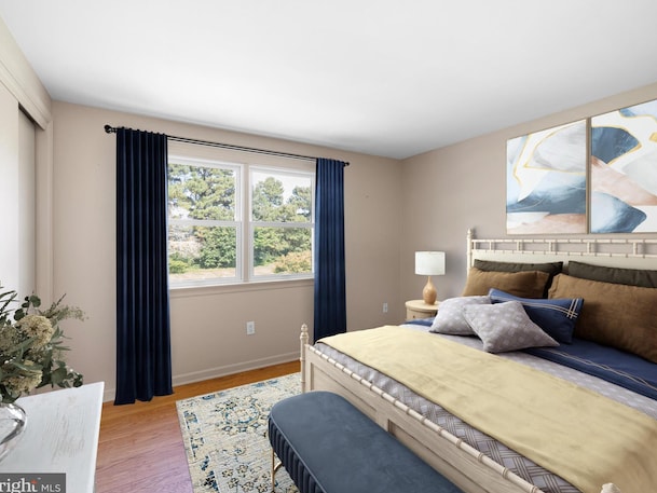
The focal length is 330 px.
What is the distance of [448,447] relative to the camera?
122 cm

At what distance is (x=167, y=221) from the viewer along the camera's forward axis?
116 inches

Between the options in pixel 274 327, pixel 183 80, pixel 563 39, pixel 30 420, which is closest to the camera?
pixel 30 420

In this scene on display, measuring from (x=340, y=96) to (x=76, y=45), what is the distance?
1673mm

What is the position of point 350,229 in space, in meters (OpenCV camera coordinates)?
(0.26, -0.21, 4.04)

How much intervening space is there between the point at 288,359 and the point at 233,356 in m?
0.62

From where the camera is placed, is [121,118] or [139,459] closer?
[139,459]

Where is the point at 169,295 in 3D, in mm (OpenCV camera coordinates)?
(-1438, 439, 2990)

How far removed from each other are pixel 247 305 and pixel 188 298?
588 mm

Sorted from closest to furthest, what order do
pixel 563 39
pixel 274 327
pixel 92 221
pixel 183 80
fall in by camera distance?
1. pixel 563 39
2. pixel 183 80
3. pixel 92 221
4. pixel 274 327

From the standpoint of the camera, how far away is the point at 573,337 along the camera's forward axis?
2.21 metres

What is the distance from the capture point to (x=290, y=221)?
12.3ft

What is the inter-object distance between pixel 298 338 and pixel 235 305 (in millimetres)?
810

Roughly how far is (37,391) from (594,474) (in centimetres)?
343

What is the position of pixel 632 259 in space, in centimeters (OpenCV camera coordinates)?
(219, 9, 239)

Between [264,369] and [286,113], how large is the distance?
2.52 metres

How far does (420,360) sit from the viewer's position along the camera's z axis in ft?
5.99

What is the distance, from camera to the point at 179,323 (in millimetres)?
3062

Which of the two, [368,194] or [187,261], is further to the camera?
[368,194]

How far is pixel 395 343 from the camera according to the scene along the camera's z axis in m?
2.11

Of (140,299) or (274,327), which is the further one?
(274,327)

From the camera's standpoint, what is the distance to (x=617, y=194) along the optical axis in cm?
249

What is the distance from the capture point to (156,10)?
1578 mm
